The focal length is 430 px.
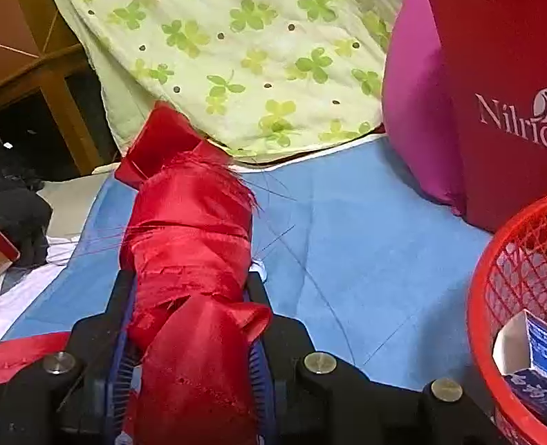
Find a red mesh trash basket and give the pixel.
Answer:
(543, 236)

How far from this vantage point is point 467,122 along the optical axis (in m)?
0.434

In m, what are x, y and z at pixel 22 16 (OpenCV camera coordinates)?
(-0.715, -0.595, 0.970)

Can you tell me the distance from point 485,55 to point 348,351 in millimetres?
318

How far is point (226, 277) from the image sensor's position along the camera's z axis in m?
0.115

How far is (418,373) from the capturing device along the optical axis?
14.63 inches

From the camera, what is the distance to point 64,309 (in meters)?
0.670

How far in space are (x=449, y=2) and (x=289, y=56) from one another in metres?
0.765

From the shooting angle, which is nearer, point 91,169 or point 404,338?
point 404,338

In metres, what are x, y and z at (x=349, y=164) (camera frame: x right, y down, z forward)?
(0.151, -0.110, 0.823)

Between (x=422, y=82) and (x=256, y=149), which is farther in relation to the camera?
(x=256, y=149)

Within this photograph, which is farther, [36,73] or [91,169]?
[91,169]

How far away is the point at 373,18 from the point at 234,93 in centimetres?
41.4

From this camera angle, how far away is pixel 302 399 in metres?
0.080

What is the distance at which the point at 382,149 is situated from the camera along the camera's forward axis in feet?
2.741

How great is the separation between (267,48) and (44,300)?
0.835m

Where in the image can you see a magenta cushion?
[411, 111]

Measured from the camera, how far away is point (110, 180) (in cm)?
95.7

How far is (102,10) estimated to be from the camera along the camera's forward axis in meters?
1.076
